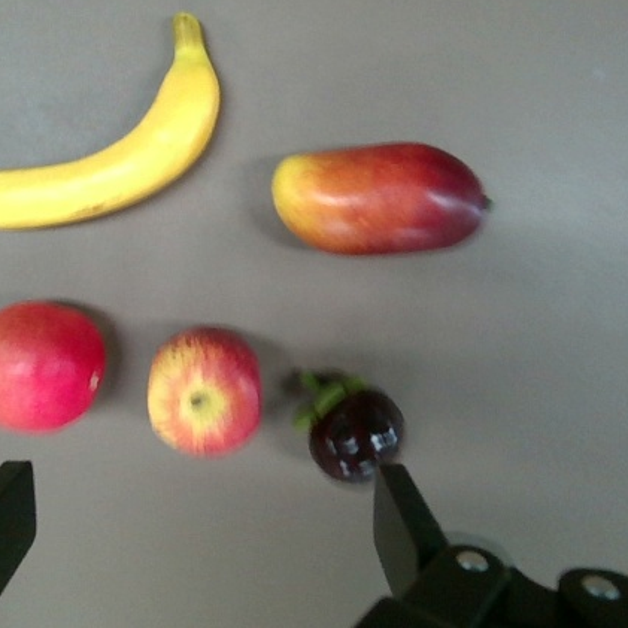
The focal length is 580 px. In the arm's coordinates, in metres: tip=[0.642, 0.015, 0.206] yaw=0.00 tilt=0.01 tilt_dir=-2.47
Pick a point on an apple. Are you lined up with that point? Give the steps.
Apple: pixel (203, 396)
Where the gripper would land: (224, 361)
Error right in the picture ≈ -0.013 m
Error up in the picture ≈ -0.019 m
Picture right, in the arm's axes = (cos(yaw), sin(yaw)) = (cos(0.00), sin(0.00)) = (1.000, 0.000)
Picture up, in the arm's axes = (-sin(yaw), cos(yaw)) = (0.000, 1.000)
Move = error right · picture right + error up · picture up = -0.013 · (1.000, 0.000) + (-0.019) · (0.000, 1.000) = (-0.013, -0.019) m
New position = tip + move = (0.642, 0.015) + (-0.013, -0.019) = (0.629, -0.004) m
Length of the move = √((-0.013)² + (-0.019)²) = 0.023 m
Lined up (within 0.02 m)? 0.023 ≥ 0.02, so no
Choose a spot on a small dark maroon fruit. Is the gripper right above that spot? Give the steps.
Small dark maroon fruit: pixel (352, 419)
Where the gripper would land: (224, 361)
Error right in the picture ≈ 0.073 m
Error up in the picture ≈ -0.041 m
Picture right, in the arm's axes = (cos(yaw), sin(yaw)) = (cos(0.00), sin(0.00)) = (1.000, 0.000)
Picture up, in the arm's axes = (-sin(yaw), cos(yaw)) = (0.000, 1.000)
Move = error right · picture right + error up · picture up = 0.073 · (1.000, 0.000) + (-0.041) · (0.000, 1.000) = (0.073, -0.041) m
New position = tip + move = (0.642, 0.015) + (0.073, -0.041) = (0.715, -0.026) m
Length of the move = √(0.073² + (-0.041)²) = 0.084 m
Lined up (within 0.02 m)? 0.084 ≥ 0.02, so no
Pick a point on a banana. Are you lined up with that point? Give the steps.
Banana: pixel (42, 196)
Where the gripper would land: (224, 361)
Error right in the picture ≈ -0.105 m
Error up in the picture ≈ 0.094 m
Picture right, in the arm's axes = (cos(yaw), sin(yaw)) = (cos(0.00), sin(0.00)) = (1.000, 0.000)
Picture up, in the arm's axes = (-sin(yaw), cos(yaw)) = (0.000, 1.000)
Move = error right · picture right + error up · picture up = -0.105 · (1.000, 0.000) + 0.094 · (0.000, 1.000) = (-0.105, 0.094) m
New position = tip + move = (0.642, 0.015) + (-0.105, 0.094) = (0.537, 0.109) m
Length of the move = √((-0.105)² + 0.094²) = 0.141 m
Lined up (within 0.02 m)? 0.141 ≥ 0.02, so no
